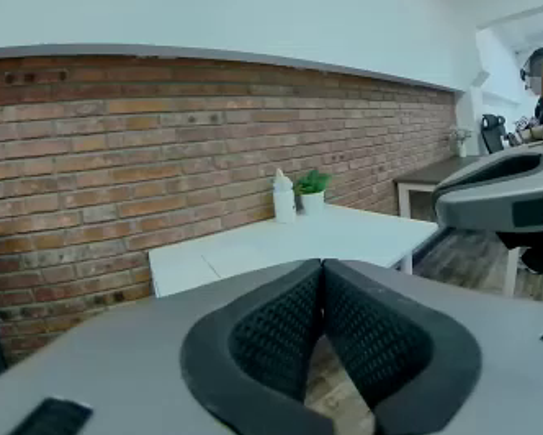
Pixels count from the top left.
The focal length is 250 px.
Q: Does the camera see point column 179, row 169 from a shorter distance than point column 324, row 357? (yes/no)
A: yes
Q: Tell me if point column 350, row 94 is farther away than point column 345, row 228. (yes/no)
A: yes
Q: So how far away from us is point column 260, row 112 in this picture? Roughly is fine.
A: about 1020 millimeters
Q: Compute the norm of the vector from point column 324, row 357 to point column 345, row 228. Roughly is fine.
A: about 757 millimeters
